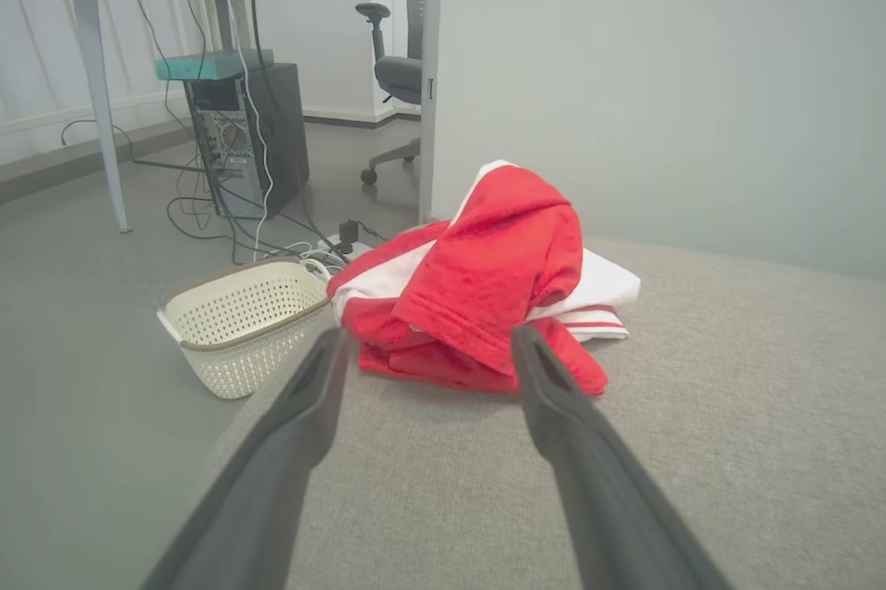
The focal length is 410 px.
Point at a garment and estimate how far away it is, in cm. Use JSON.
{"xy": [487, 282], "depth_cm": 24.0}
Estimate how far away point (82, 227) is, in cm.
155.0
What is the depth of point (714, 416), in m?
0.27
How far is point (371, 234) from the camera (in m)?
1.38
